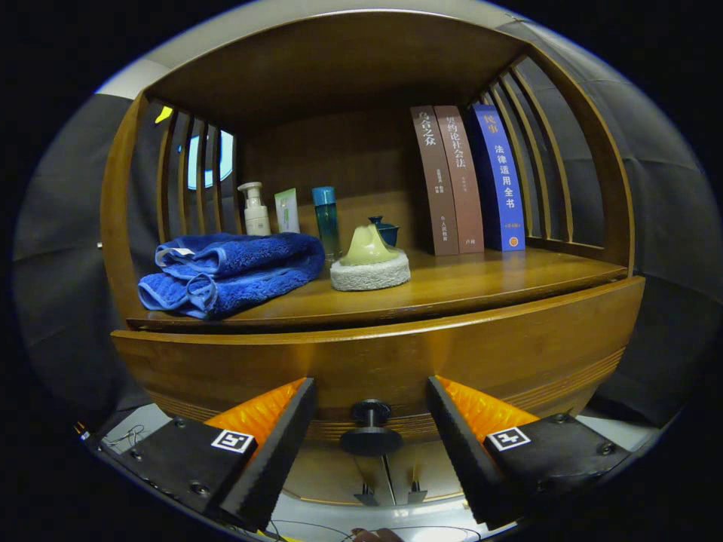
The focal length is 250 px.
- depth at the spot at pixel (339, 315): 15.4 centimetres
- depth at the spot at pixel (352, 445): 9.6 centimetres
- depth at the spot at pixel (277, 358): 12.8 centimetres
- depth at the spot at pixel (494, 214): 30.3 centimetres
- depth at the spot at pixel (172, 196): 27.3 centimetres
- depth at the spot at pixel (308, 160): 46.6 centimetres
